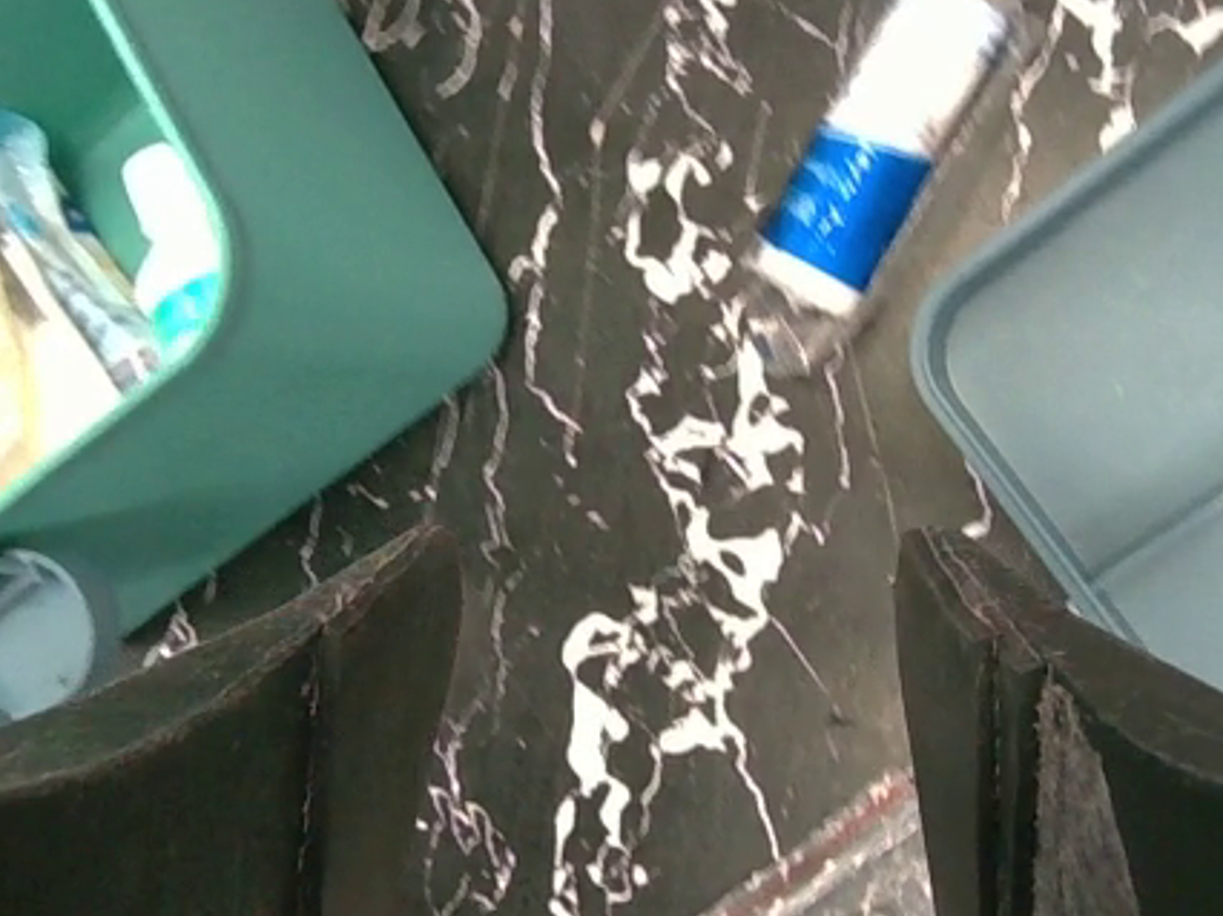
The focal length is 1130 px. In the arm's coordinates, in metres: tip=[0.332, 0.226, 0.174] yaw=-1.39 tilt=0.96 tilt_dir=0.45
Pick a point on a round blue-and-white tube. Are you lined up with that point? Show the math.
Round blue-and-white tube: pixel (877, 156)
Spot straight below the gripper: (896, 504)
Gap right in the image ≈ 0.001 m
Gap up in the image ≈ 0.084 m
Image right, in the arm's axes = (cos(yaw), sin(yaw)) = (cos(-1.39), sin(-1.39)) = (0.180, -0.984)
Image up, in the arm's axes = (-sin(yaw), cos(yaw)) = (0.984, 0.180)
Move = gap right × image right + gap up × image up = 0.001 × (0.180, -0.984) + 0.084 × (0.984, 0.180) = (0.083, 0.014) m
New position = tip + move = (0.332, 0.226) + (0.083, 0.014) = (0.415, 0.240) m
Length of the move = √(0.083² + 0.014²) = 0.084 m
Lined up (within 0.02 m)? 0.084 ≥ 0.02, so no
